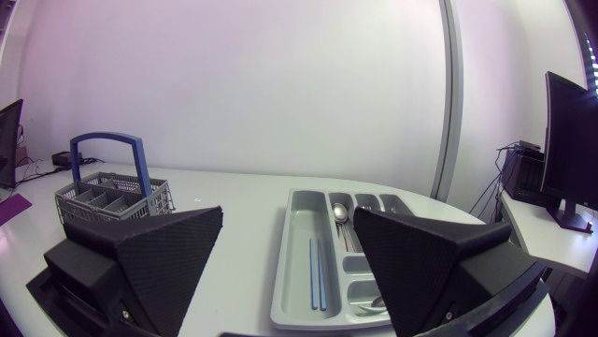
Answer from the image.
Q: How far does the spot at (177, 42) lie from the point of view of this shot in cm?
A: 68.4 centimeters.
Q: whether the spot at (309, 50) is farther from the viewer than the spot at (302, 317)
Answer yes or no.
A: Yes.
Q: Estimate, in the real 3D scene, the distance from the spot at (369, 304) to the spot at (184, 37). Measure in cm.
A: 98.3 centimeters.
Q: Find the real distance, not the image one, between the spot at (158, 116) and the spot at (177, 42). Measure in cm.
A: 31.8 centimeters.
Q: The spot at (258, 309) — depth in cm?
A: 22.7 centimeters.
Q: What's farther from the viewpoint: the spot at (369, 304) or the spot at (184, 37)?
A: The spot at (184, 37).
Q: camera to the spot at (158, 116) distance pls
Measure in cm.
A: 75.3 centimeters.
